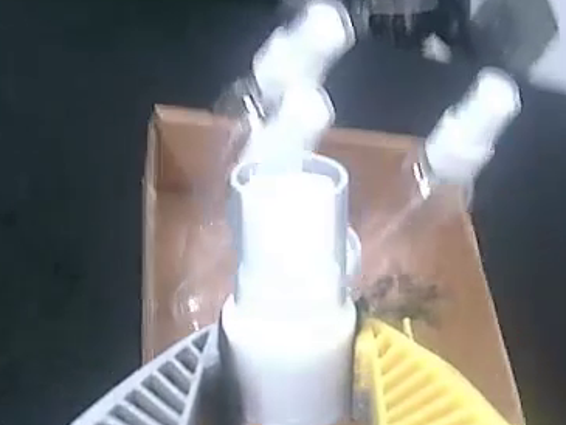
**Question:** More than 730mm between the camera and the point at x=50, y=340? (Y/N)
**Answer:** N

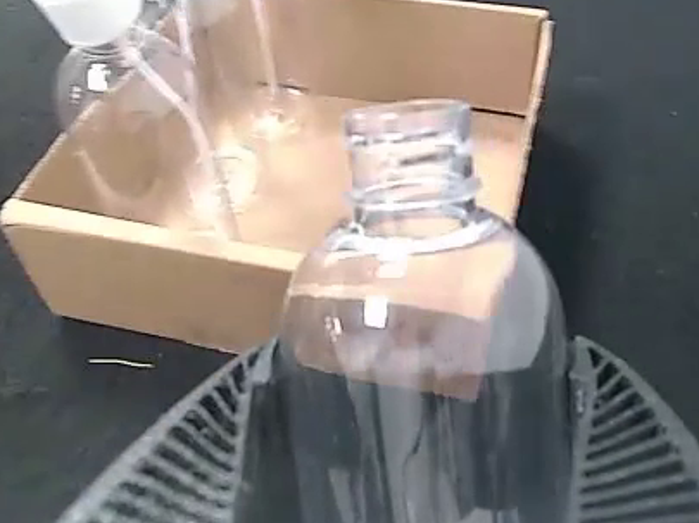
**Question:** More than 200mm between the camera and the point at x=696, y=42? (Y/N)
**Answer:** Y

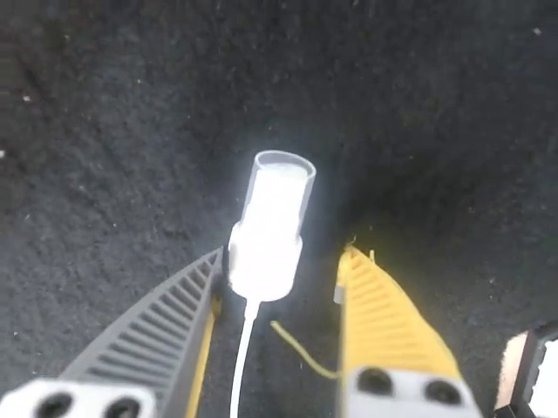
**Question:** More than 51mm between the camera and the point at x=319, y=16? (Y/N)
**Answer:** Y

